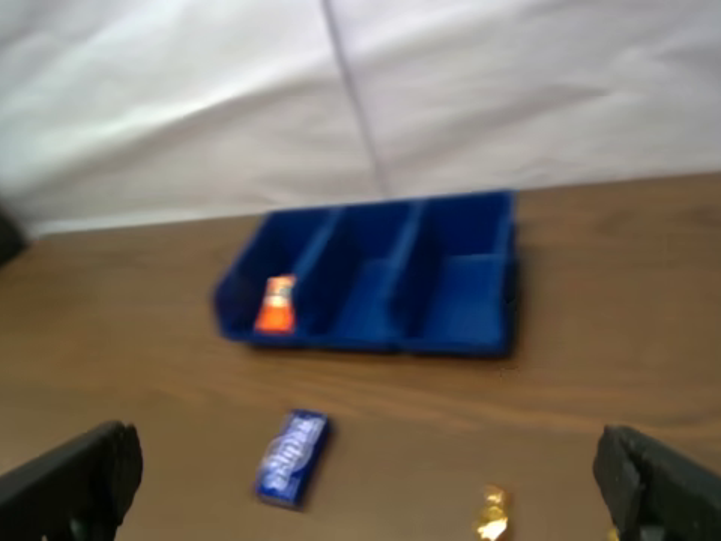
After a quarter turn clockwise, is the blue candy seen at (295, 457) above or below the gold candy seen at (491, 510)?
above
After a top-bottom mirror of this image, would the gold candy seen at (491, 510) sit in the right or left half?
right
